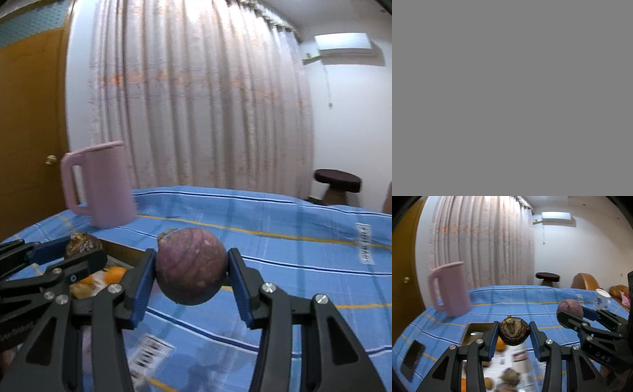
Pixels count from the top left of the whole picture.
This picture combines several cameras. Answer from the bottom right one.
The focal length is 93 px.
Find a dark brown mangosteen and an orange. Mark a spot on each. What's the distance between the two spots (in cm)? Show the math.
Dark brown mangosteen: at (514, 332), depth ≈ 10.4 cm
Orange: at (500, 344), depth ≈ 20.0 cm
Offset across the image ≈ 7.4 cm
Depth offset = 20.0 − 10.4 = 9.6 cm
Straight-line distance = √(offset across the image² + depth offset²) = √(7.4² + 9.6²) = 12.1 cm
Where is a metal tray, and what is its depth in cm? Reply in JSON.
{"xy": [476, 327], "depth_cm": 24.7}
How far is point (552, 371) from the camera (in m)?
0.044
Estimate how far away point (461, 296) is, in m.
0.335
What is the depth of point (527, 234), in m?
1.891
